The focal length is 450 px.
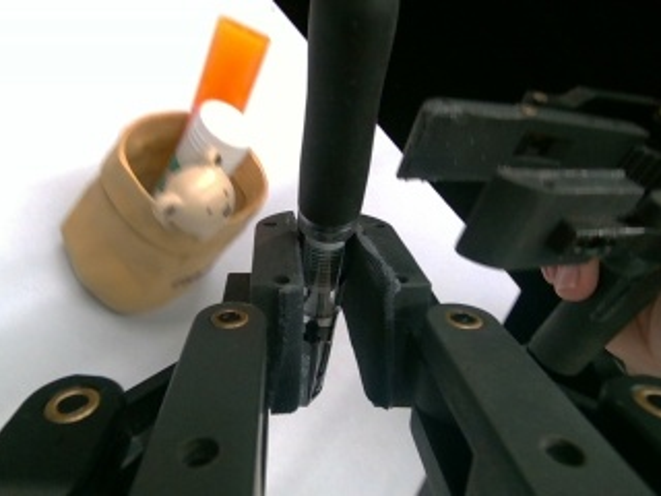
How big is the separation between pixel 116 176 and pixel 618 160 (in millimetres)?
192

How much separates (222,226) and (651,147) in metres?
0.162

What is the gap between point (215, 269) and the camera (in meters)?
0.275

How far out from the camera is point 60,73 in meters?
0.280

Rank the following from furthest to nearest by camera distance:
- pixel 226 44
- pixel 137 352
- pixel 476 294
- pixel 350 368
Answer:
pixel 476 294 → pixel 350 368 → pixel 137 352 → pixel 226 44

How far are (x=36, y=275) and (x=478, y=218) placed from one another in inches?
7.97

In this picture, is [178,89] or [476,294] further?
[476,294]

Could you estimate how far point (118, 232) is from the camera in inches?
7.33

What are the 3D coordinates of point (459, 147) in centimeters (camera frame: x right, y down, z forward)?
(4.1, -3.2, 14.8)

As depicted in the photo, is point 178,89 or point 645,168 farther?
point 178,89

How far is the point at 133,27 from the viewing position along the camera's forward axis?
351 millimetres

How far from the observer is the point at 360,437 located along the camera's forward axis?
274 mm

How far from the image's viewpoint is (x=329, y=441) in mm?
259

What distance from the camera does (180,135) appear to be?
222 mm

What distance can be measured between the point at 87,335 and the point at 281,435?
114 mm

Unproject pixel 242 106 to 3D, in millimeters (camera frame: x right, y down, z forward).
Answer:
(-42, -67, 208)

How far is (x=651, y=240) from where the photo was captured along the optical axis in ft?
0.398

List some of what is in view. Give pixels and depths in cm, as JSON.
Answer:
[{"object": "orange-capped tube", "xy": [228, 67], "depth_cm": 19.3}, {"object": "small tan cup", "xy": [122, 249], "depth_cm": 19.0}]
